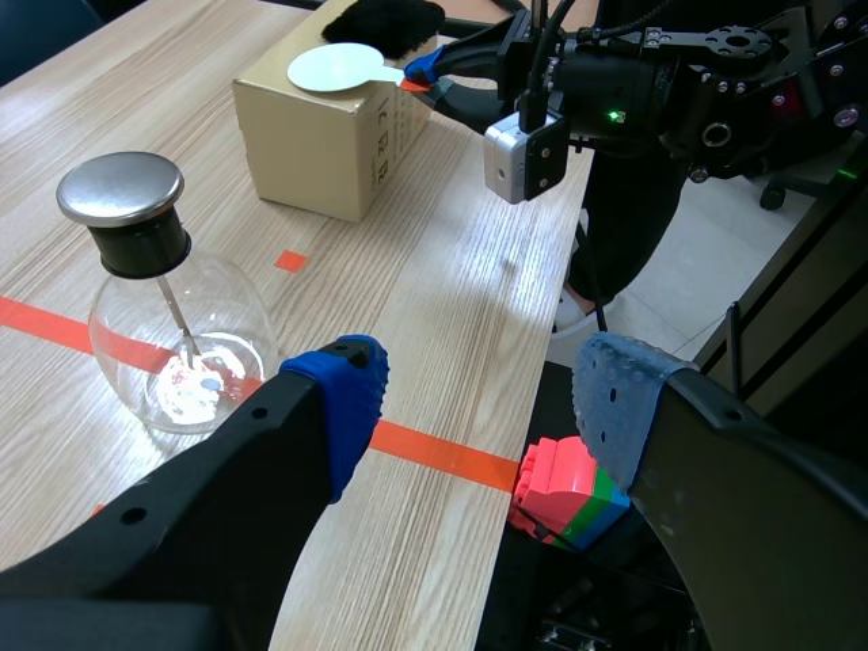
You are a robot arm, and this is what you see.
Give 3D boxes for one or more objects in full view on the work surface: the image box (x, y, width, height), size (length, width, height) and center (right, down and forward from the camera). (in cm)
- glass jar: [57, 152, 222, 282]; [7.7, 6.8, 15.3]; [-13.4, -0.1, 27.9] cm

